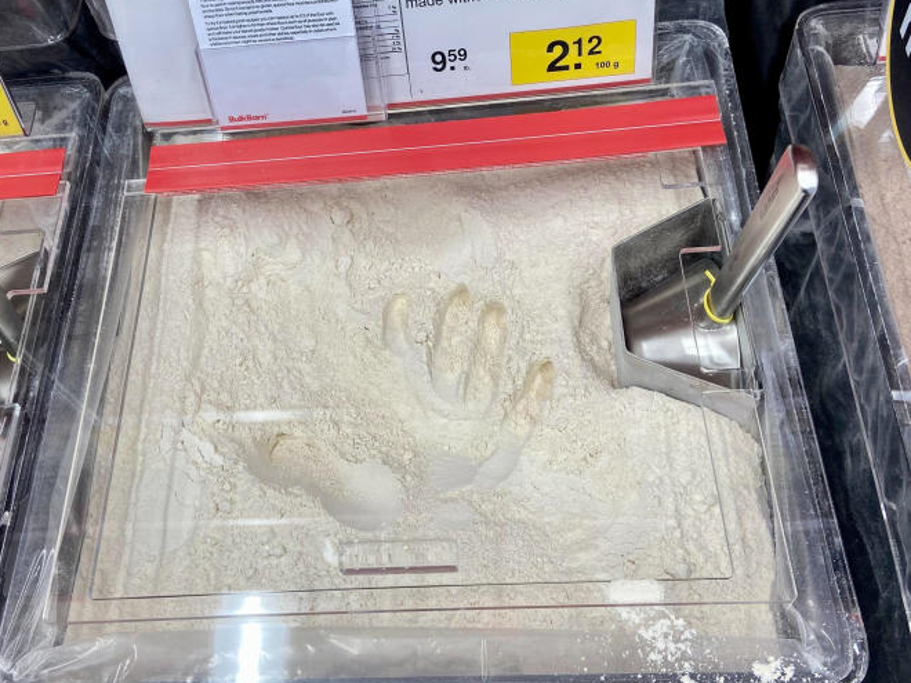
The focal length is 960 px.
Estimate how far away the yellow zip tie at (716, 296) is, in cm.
74.3
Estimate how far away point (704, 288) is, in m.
0.75
